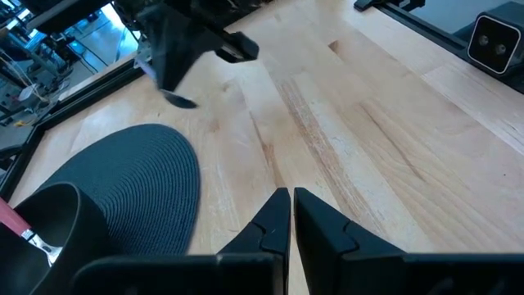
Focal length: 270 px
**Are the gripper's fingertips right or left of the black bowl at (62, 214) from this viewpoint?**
right

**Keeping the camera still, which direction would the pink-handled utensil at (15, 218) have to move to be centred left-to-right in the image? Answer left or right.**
right

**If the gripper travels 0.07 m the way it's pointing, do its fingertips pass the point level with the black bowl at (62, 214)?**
no

